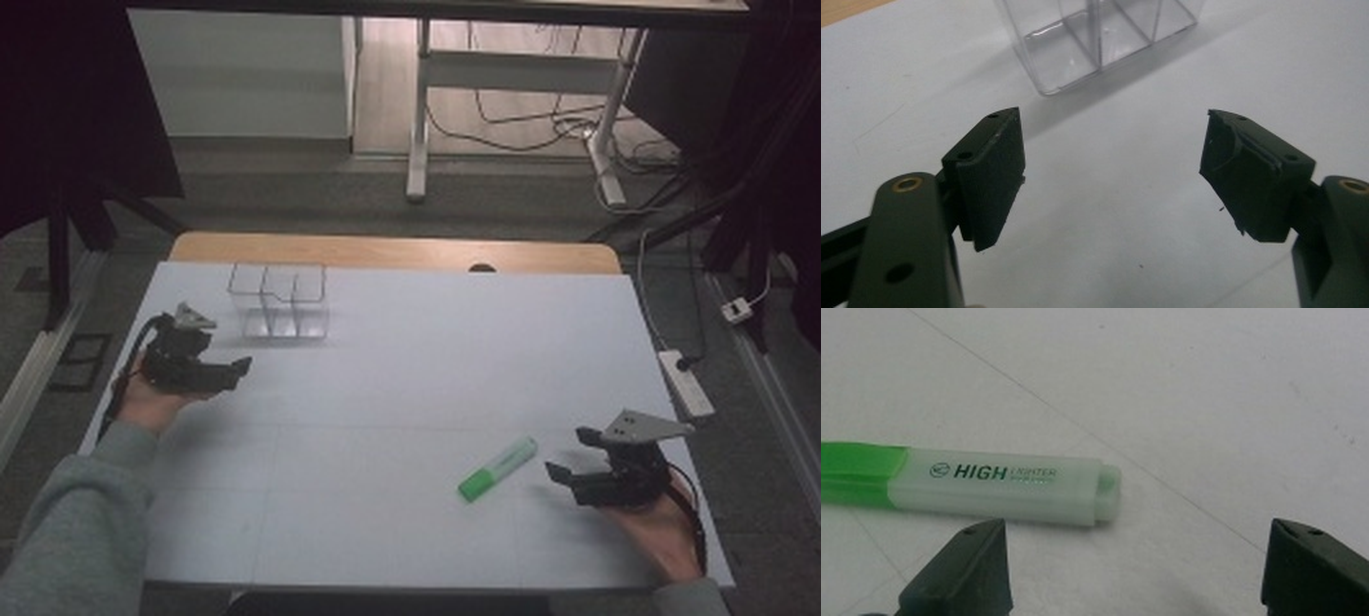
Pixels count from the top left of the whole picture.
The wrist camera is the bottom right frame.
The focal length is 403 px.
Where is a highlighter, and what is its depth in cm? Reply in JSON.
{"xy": [960, 484], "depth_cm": 14.3}
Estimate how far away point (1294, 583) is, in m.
0.084
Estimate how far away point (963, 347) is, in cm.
21.5
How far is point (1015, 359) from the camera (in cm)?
20.8
